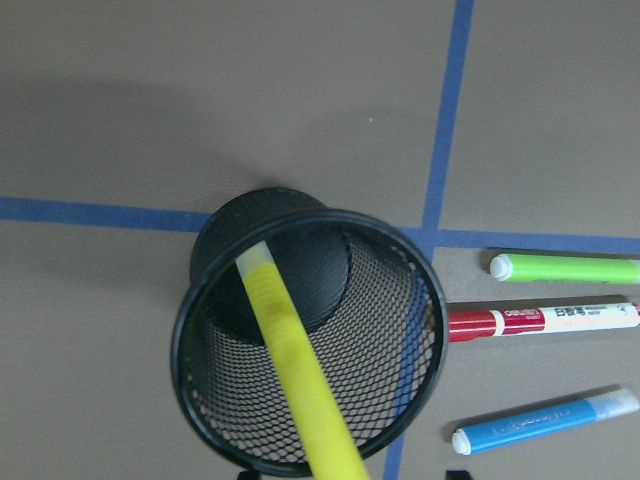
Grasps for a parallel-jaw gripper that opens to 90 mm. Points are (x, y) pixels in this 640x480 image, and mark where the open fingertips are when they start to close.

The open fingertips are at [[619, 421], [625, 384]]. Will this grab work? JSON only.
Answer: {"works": false, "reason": "slips"}

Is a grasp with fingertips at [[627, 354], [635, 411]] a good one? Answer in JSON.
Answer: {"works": false, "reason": "misses"}

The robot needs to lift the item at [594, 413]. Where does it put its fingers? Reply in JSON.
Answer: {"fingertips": [[537, 444], [540, 396]]}

